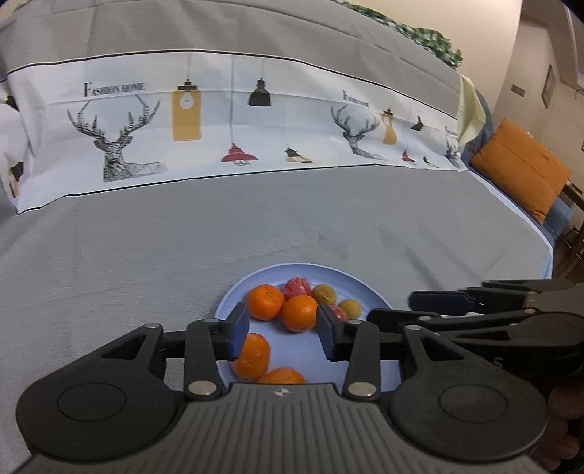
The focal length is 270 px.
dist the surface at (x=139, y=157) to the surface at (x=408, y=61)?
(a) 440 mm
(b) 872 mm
(b) 872 mm
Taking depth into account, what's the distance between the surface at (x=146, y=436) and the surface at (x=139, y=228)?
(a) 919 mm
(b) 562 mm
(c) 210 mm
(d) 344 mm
(d) 344 mm
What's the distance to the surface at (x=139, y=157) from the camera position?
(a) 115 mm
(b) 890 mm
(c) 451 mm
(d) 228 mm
(c) 451 mm
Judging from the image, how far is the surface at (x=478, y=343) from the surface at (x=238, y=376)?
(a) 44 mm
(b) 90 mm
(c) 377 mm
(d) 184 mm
(d) 184 mm
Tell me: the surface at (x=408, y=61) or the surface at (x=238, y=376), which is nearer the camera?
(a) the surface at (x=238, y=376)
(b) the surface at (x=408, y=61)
(a) the surface at (x=238, y=376)
